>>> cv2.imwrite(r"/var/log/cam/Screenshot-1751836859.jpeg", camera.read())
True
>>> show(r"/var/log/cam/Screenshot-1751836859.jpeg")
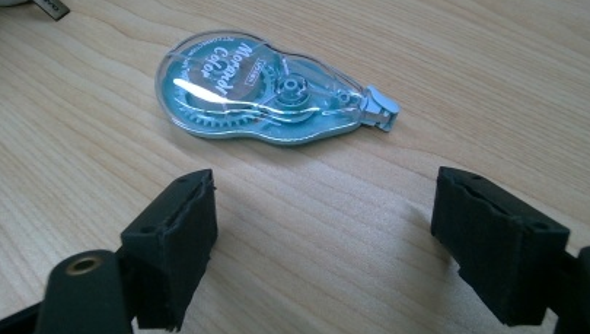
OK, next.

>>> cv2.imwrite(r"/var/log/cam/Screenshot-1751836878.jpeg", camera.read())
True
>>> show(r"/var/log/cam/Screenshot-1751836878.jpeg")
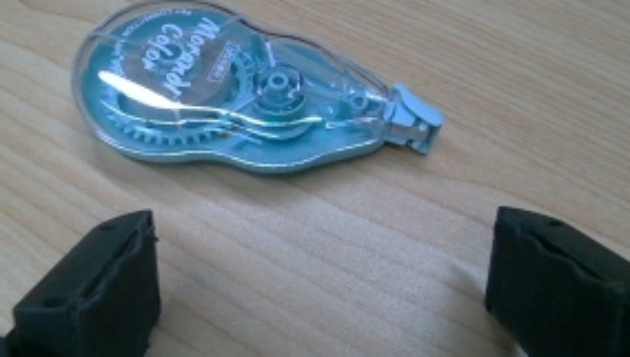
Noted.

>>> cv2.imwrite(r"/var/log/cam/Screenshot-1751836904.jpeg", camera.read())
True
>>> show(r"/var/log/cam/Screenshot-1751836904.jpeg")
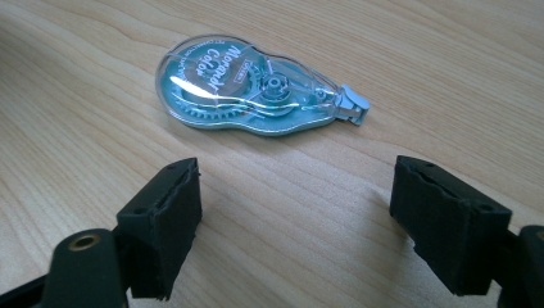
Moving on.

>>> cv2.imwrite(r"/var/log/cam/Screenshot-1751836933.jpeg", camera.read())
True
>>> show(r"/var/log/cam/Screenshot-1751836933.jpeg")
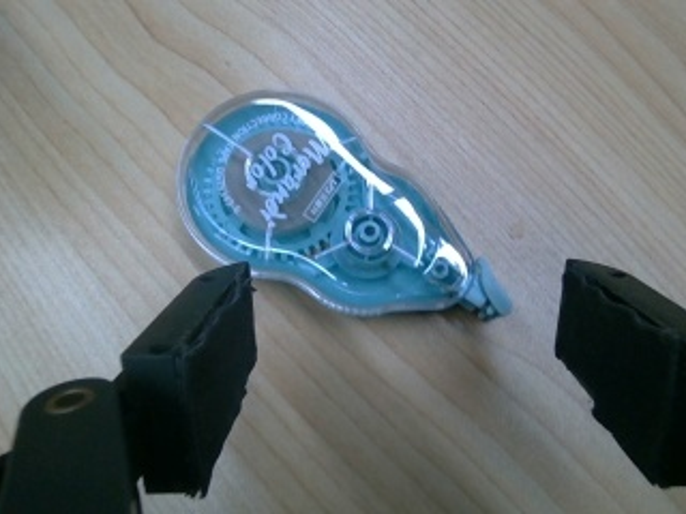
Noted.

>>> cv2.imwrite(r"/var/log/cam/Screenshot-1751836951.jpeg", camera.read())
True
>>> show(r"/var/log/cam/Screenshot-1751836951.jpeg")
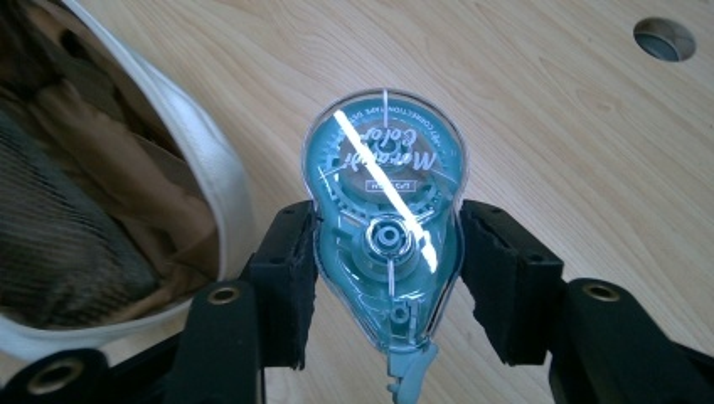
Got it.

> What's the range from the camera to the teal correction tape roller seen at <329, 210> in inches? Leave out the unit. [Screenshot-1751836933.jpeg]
4.7
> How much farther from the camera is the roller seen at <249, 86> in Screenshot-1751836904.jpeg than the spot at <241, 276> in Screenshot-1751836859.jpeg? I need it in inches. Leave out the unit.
0.8
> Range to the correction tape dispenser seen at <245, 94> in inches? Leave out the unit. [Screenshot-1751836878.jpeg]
4.7
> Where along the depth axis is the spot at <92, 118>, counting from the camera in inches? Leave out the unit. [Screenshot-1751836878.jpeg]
4.6
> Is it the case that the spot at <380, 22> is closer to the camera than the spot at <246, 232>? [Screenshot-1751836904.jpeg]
No
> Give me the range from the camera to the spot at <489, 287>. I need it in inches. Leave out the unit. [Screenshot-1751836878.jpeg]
4.1
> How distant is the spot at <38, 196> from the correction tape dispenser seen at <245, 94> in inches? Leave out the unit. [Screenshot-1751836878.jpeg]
2.2
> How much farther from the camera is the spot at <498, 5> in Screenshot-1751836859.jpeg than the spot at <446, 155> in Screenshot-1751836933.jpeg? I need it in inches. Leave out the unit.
1.0
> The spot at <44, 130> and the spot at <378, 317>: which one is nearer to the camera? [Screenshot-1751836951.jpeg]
spot at <378, 317>
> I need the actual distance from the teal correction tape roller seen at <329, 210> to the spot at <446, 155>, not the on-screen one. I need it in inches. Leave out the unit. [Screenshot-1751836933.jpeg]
1.7
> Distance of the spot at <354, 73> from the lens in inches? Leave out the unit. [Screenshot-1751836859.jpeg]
5.5
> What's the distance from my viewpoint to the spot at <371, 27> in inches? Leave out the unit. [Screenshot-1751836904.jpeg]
6.3
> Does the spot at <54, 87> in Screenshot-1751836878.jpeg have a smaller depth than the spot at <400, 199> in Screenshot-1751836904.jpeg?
No
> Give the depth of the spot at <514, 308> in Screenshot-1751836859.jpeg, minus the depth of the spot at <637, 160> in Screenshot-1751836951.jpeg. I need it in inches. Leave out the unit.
-7.7
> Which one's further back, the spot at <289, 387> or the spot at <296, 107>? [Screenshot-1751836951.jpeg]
spot at <296, 107>
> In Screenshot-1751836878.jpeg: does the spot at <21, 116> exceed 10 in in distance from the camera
No
